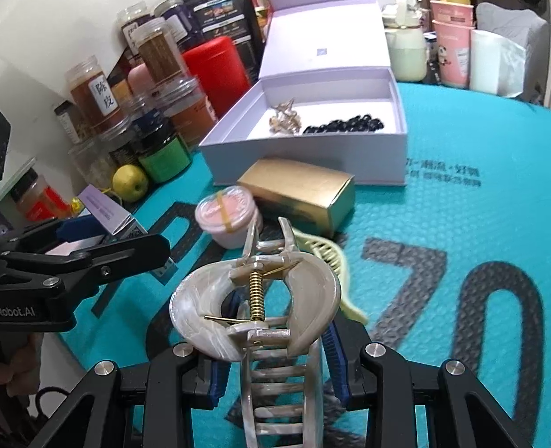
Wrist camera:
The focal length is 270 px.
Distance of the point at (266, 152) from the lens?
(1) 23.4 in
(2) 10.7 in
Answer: (2) 10.7 in
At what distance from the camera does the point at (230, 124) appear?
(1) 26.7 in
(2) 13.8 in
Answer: (2) 13.8 in
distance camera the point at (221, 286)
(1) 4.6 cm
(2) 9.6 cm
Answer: (2) 9.6 cm
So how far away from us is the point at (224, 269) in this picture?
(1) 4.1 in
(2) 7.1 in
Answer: (1) 4.1 in
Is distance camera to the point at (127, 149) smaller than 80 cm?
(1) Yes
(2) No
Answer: (1) Yes
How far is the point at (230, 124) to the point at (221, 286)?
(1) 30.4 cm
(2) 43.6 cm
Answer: (1) 30.4 cm
